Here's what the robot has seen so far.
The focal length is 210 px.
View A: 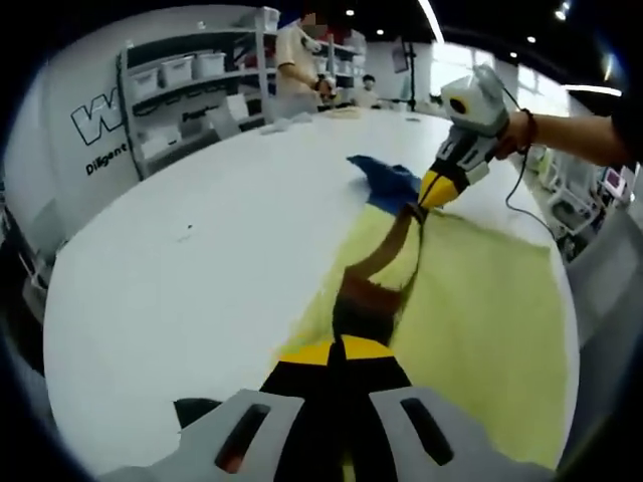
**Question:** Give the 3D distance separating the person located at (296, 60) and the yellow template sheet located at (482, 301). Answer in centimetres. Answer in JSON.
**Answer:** {"result_cm": 156.1}

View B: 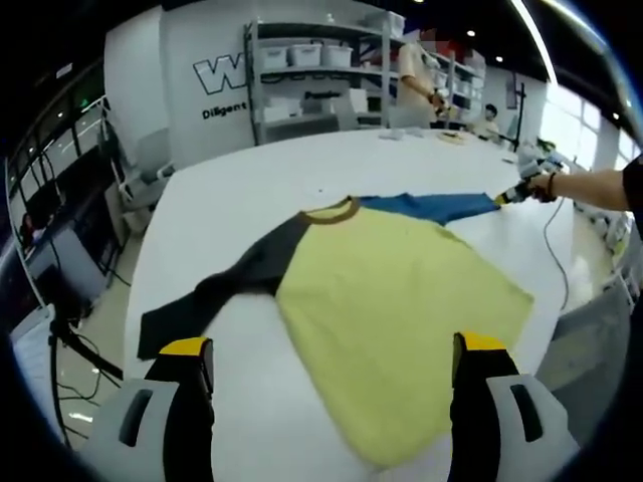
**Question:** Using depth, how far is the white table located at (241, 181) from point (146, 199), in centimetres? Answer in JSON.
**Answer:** {"result_cm": 151.4}

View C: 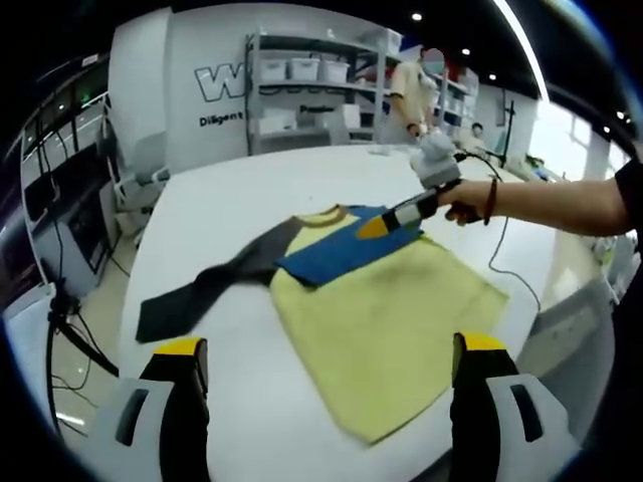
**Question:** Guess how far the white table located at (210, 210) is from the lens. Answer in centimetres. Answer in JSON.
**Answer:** {"result_cm": 51.7}

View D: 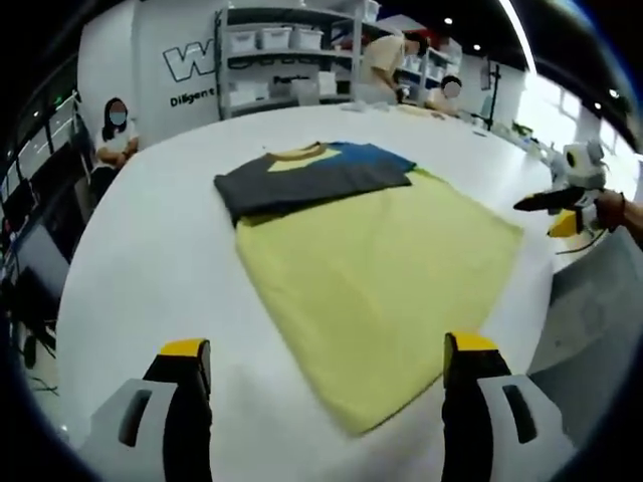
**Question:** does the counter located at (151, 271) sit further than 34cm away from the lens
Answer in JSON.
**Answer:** {"result": false}

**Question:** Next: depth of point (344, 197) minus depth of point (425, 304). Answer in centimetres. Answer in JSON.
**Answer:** {"result_cm": 11.9}

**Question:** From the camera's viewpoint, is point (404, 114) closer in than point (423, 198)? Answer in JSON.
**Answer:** {"result": false}

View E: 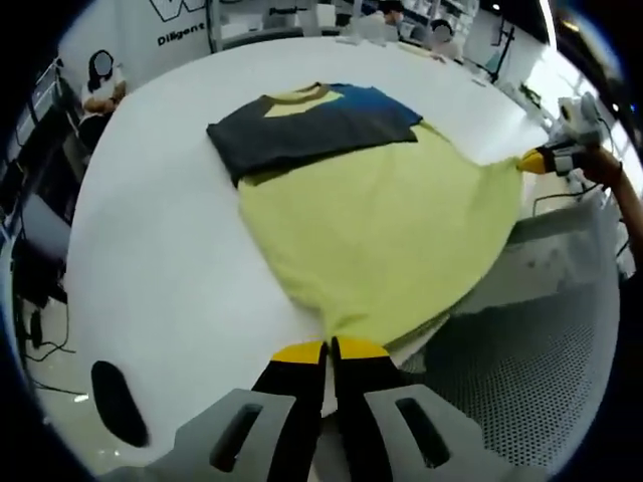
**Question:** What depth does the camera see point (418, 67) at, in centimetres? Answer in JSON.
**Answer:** {"result_cm": 59.3}

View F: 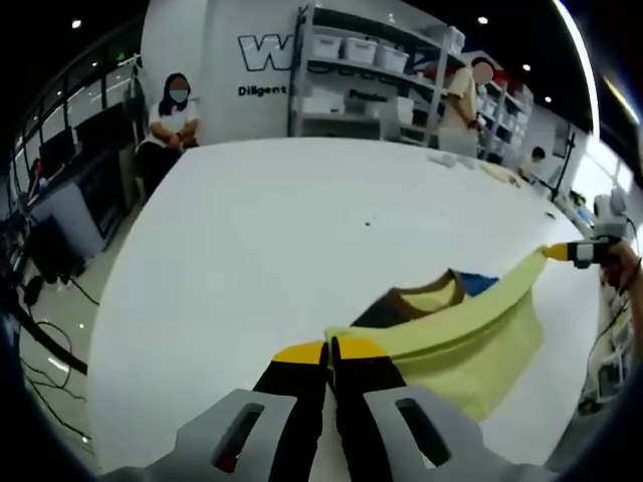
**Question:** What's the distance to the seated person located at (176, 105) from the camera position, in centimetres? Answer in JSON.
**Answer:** {"result_cm": 110.3}

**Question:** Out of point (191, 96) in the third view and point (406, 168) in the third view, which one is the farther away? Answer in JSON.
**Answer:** {"result": "point (191, 96) in the third view"}

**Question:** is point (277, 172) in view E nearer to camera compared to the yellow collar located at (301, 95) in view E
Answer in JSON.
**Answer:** {"result": true}

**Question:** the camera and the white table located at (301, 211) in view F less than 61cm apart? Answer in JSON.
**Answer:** {"result": true}

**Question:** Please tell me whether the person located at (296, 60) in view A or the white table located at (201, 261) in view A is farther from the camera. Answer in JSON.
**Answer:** {"result": "person"}

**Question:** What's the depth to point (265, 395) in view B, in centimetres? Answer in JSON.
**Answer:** {"result_cm": 18.2}

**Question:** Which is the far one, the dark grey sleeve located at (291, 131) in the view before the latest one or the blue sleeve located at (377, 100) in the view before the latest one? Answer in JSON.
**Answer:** {"result": "blue sleeve"}

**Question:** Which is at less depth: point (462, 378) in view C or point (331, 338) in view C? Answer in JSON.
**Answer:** {"result": "point (462, 378) in view C"}

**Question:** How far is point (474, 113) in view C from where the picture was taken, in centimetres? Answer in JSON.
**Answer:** {"result_cm": 344.3}

